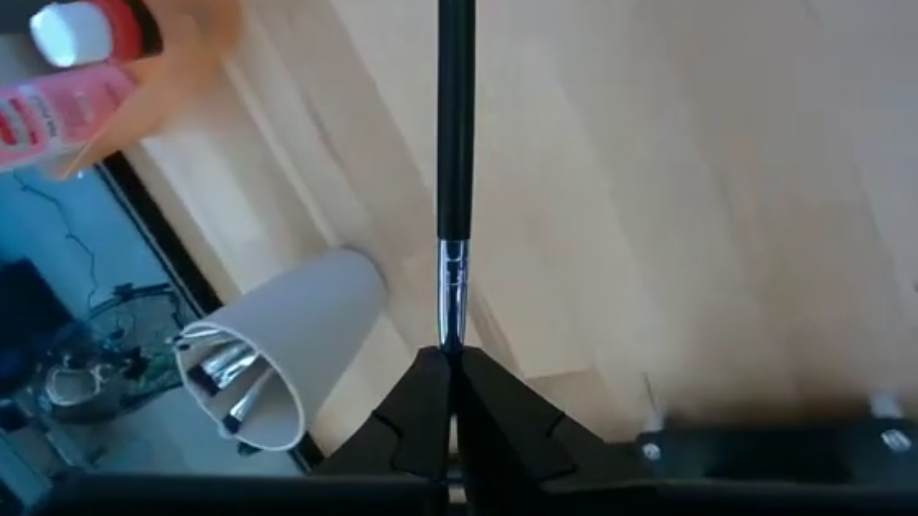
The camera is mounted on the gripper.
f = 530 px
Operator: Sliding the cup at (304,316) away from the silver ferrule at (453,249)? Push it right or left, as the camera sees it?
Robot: left
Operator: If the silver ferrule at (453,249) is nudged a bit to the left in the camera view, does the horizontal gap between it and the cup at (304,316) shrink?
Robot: yes
